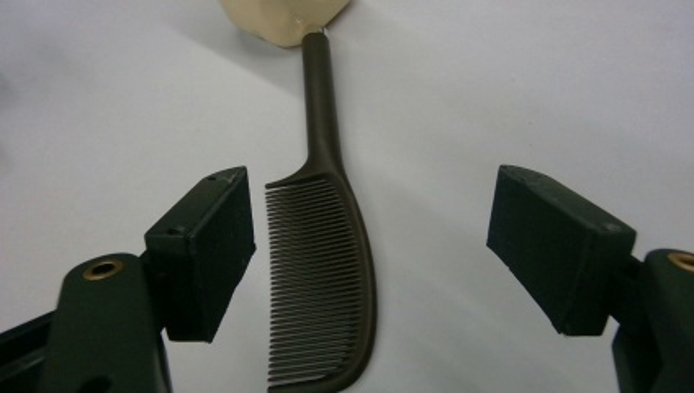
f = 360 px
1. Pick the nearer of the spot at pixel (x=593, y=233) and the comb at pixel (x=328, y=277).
The spot at pixel (x=593, y=233), it seems.
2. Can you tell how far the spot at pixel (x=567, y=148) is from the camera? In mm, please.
Roughly 185 mm from the viewpoint.
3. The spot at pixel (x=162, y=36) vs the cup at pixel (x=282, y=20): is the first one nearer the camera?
no
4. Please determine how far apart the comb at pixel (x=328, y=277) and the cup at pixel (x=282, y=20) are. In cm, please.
Estimated: 16.8 cm.
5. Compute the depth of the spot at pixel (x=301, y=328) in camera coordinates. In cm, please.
That's 16.4 cm.
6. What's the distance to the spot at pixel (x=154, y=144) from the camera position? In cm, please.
The depth is 23.6 cm.
